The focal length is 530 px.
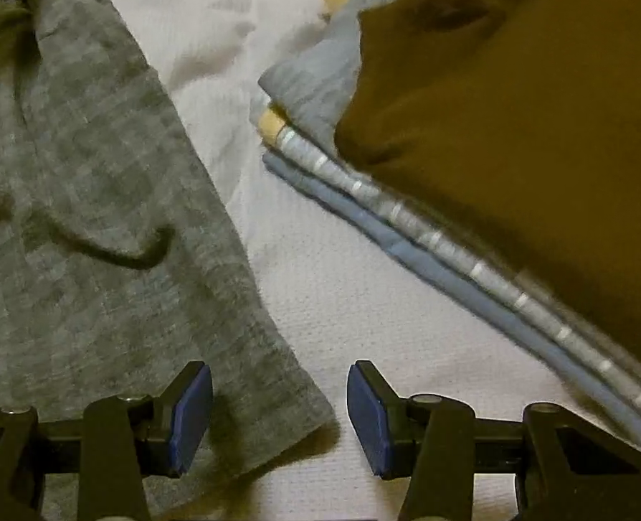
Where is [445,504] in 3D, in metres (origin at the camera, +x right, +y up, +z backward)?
(0.017, -0.032, -0.063)

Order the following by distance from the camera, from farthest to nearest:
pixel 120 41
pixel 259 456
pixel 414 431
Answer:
pixel 120 41 > pixel 259 456 > pixel 414 431

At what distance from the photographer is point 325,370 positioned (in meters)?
0.166

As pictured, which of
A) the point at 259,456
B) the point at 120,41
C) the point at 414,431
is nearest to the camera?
the point at 414,431

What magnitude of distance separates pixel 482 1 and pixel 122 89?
0.152 m

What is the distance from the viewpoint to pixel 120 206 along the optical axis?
0.180 m

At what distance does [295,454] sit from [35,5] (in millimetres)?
252

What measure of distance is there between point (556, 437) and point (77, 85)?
218mm

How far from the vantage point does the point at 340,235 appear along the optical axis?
18.8 centimetres

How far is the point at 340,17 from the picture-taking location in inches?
8.21

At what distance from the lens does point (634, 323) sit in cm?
13.7

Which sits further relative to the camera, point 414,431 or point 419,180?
point 419,180

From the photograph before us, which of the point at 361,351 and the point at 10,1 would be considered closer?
the point at 361,351

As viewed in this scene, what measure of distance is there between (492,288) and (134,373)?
0.376ft

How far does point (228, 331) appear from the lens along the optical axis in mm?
160

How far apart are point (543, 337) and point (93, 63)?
21.0 centimetres

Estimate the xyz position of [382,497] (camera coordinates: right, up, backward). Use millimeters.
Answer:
(19, -68, -143)

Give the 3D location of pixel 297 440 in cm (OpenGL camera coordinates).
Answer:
(-0.6, -5.1, -14.5)

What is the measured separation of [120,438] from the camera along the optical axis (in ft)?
0.251

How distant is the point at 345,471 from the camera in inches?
5.77

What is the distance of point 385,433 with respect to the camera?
0.094m

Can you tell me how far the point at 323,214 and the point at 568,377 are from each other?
0.335ft

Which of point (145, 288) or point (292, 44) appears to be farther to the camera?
point (292, 44)
